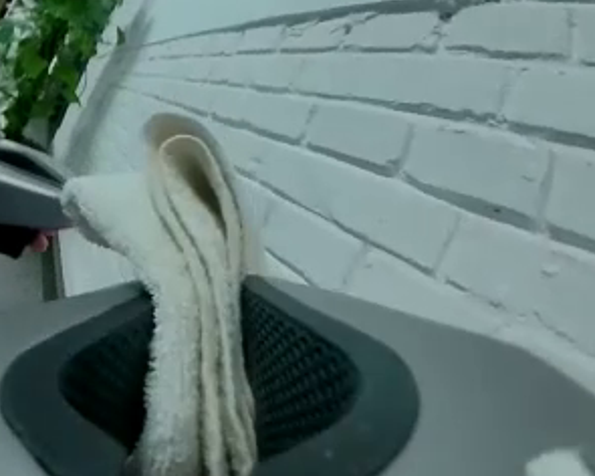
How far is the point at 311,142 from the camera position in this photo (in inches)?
13.60

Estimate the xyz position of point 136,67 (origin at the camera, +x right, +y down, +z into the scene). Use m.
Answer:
(-0.571, -0.587, 0.864)

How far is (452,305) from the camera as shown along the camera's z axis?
0.791 feet

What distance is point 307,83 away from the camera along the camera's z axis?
35.7 centimetres

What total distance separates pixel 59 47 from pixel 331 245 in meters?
1.361

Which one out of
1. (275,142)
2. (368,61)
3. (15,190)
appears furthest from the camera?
(275,142)

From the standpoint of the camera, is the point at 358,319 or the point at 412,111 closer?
the point at 358,319

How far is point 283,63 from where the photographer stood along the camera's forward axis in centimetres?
38.9

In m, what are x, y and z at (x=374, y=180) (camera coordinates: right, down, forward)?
(0.074, -0.051, 0.293)

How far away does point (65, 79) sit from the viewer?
36.11 inches

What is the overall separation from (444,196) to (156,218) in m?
0.227

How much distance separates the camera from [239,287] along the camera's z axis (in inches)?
4.37

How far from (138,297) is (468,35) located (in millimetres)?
322

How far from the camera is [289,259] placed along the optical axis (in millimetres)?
346

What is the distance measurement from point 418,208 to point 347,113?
12.8cm

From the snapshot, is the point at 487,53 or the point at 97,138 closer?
the point at 487,53

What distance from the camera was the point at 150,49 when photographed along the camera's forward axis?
0.807m

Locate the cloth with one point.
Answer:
(194, 331)
